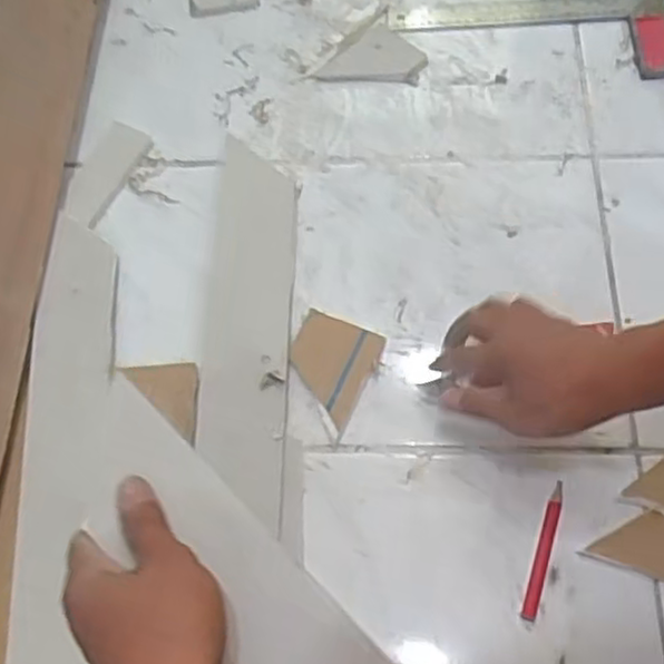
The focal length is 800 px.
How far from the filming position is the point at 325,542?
0.624m

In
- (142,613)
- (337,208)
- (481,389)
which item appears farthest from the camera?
(337,208)

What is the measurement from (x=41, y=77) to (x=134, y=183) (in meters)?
0.141

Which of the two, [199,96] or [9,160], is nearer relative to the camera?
[9,160]

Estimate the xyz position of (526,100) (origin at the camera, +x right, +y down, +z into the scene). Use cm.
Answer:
(19.6, -23.3, 79.1)

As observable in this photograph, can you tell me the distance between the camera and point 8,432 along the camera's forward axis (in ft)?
2.151

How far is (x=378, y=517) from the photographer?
62.9 cm

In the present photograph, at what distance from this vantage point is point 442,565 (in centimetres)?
61.1

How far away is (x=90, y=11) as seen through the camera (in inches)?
33.16

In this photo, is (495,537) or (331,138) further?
(331,138)

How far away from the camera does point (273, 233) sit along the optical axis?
0.752 m

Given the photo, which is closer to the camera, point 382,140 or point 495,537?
point 495,537

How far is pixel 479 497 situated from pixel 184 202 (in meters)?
0.392

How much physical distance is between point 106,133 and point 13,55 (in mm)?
109

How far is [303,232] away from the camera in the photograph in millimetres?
751

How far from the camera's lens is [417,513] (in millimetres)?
628

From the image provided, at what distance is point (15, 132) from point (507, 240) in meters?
0.472

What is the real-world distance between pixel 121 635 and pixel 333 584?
264mm

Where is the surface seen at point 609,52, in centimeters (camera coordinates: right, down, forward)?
(28.6, -28.8, 80.6)

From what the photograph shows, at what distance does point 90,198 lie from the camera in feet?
2.506

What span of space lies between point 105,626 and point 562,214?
0.534 metres

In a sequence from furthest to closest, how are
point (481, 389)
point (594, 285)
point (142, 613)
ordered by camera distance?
point (594, 285) → point (481, 389) → point (142, 613)

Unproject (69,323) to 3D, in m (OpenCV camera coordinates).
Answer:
(-0.226, -0.008, 0.694)
